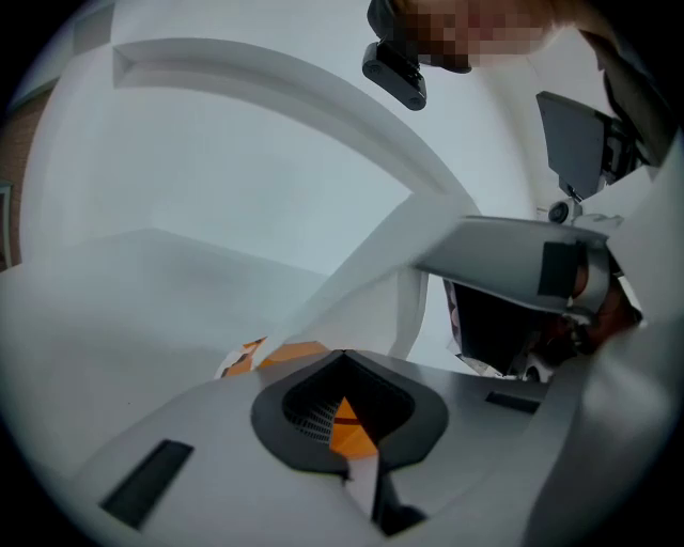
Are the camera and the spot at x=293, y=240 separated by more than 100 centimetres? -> Nope.
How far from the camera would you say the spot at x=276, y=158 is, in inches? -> 21.5 inches.
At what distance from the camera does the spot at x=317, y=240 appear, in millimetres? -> 736 millimetres.
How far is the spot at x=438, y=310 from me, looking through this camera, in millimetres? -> 1380 millimetres.
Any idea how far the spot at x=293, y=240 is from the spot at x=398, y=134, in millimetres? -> 715 millimetres.
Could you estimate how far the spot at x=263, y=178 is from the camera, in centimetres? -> 55.6 centimetres.
